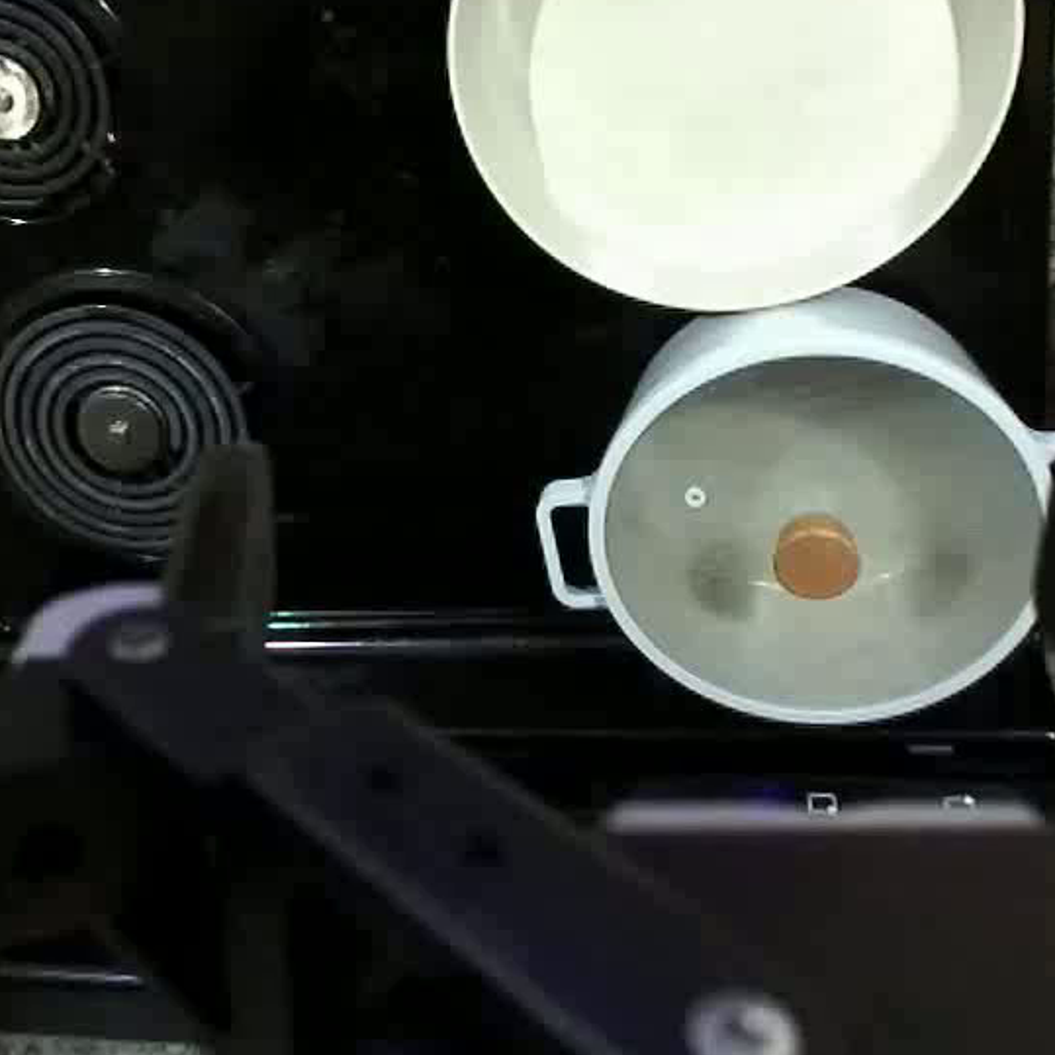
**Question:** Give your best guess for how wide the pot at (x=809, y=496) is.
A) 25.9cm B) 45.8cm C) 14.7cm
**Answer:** A) 25.9cm

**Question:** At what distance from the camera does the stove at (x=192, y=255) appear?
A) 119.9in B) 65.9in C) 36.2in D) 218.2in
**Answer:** C) 36.2in

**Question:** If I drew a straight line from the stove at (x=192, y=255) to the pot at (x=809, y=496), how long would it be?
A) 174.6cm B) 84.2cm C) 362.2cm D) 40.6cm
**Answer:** D) 40.6cm

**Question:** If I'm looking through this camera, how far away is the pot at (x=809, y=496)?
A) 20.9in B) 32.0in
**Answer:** B) 32.0in

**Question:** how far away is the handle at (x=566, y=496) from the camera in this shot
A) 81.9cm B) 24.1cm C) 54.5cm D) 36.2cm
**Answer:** A) 81.9cm

